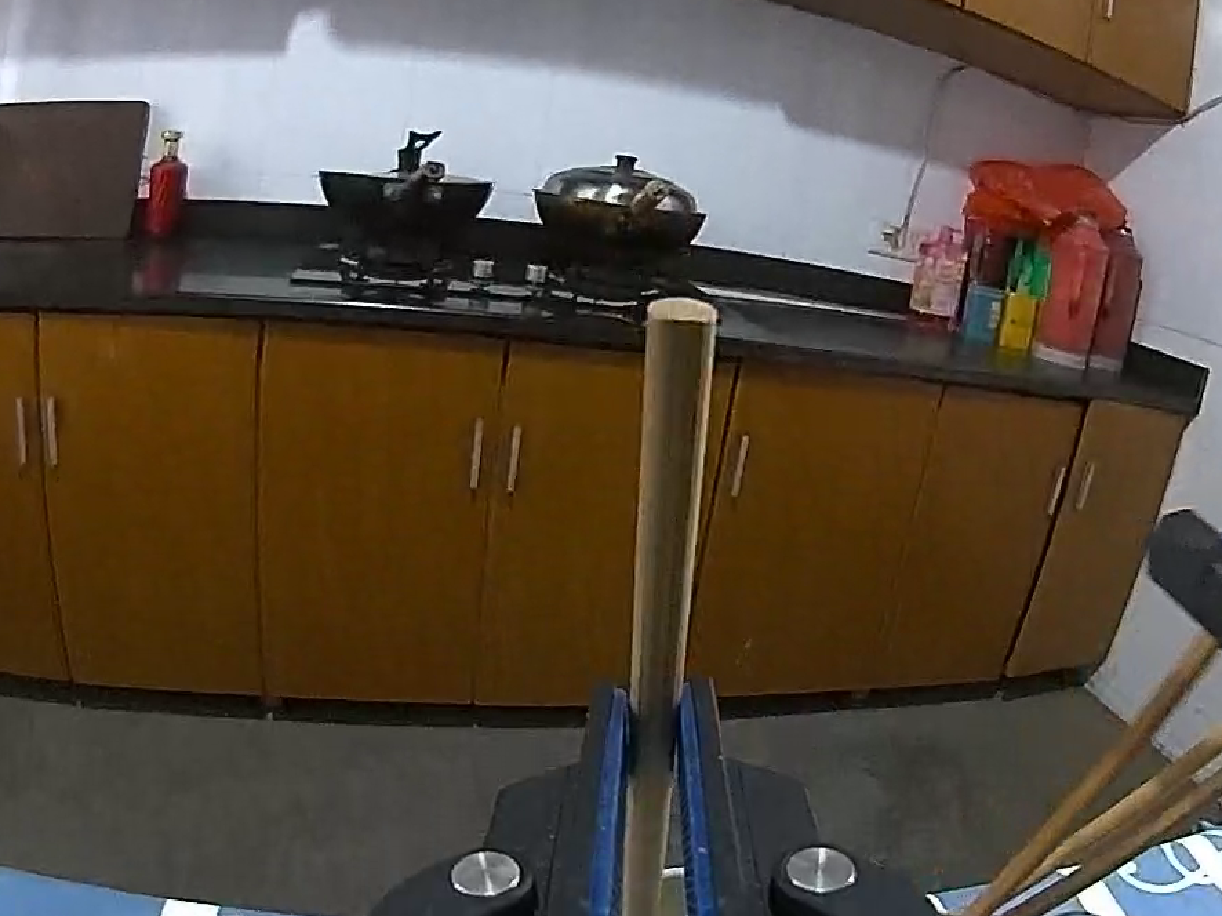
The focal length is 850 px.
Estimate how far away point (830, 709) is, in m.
1.750
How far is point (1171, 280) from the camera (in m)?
1.768
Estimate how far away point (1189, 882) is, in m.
0.462
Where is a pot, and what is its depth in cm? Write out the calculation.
Pixel: (613, 208)
Endpoints: (537, 205), (695, 205)
Size in pixels = 695 − 537 = 158 px
Real size ≈ 28.3 cm
Depth = focal length × real size / size in pixels = 850 × 28.3 / 158 = 152.2 cm
